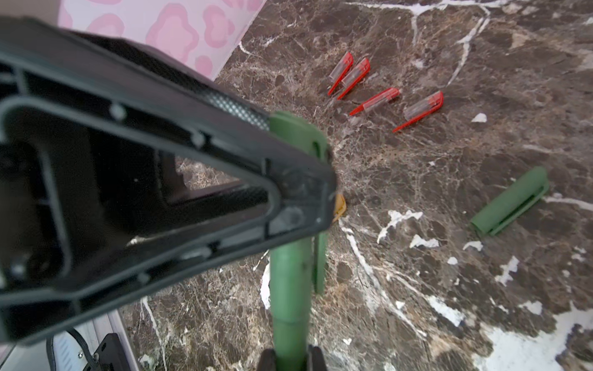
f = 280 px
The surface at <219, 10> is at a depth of 0.49 metres.
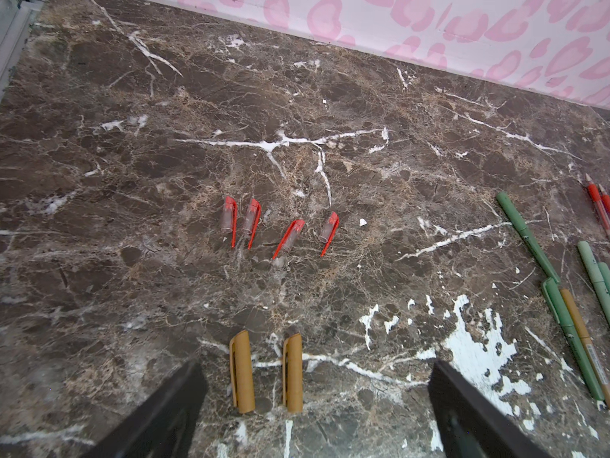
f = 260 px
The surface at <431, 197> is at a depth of 0.35 metres.
